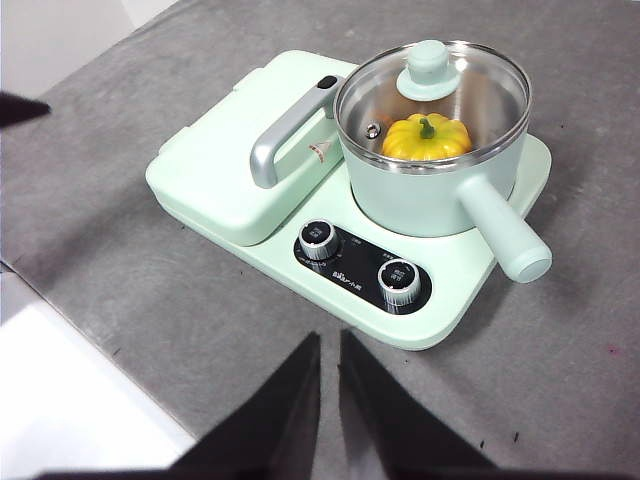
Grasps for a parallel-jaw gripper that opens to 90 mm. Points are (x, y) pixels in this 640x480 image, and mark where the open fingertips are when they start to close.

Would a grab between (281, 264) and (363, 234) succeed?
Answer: No

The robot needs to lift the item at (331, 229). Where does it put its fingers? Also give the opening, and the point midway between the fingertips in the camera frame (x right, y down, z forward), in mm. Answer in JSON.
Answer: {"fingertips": [[295, 226], [343, 263]], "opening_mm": 67, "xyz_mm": [-9, 5, 408]}

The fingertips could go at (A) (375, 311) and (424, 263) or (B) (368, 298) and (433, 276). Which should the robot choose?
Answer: B

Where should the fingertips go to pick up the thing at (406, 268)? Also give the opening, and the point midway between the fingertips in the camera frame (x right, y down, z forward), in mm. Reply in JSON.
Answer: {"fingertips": [[367, 288], [435, 281]], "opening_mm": 56, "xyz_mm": [59, 38, 367]}

